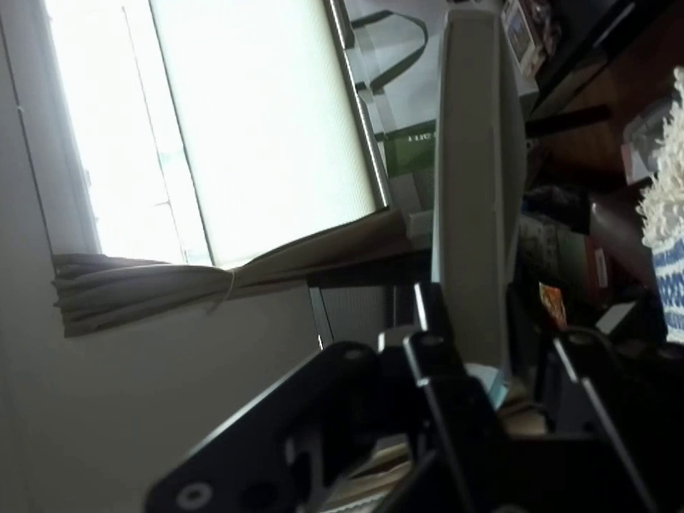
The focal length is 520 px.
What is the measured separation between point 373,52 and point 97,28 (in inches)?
59.61

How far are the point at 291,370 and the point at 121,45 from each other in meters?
1.581

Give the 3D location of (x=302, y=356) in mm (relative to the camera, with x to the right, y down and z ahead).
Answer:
(-164, 422, 2210)

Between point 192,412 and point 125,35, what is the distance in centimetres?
163.5

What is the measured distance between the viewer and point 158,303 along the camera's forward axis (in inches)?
83.81

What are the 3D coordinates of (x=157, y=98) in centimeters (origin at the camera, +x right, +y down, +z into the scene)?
(-79.3, -68.4, 232.2)

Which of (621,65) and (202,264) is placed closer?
(621,65)

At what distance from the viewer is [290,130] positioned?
2.311 meters

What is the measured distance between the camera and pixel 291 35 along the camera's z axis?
235.4 cm

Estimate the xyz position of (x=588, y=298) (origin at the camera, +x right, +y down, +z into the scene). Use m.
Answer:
(0.756, 0.128, 1.555)

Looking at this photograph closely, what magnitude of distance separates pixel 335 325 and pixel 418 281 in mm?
393

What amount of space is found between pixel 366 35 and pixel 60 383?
174.4cm

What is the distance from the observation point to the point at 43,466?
2.075 metres

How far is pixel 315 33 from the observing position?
2.352m

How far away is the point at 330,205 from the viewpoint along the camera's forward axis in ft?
7.475

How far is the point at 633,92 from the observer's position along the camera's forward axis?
1545mm

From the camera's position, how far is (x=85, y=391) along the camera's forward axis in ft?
6.960

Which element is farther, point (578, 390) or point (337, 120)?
point (337, 120)

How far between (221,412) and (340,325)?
59.4cm

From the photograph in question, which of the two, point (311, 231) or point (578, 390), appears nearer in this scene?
point (578, 390)

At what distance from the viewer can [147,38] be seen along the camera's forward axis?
234.6 cm

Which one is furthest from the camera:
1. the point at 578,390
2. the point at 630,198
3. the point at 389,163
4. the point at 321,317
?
the point at 321,317

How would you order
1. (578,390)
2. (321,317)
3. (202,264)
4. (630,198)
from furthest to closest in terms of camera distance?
(202,264), (321,317), (630,198), (578,390)
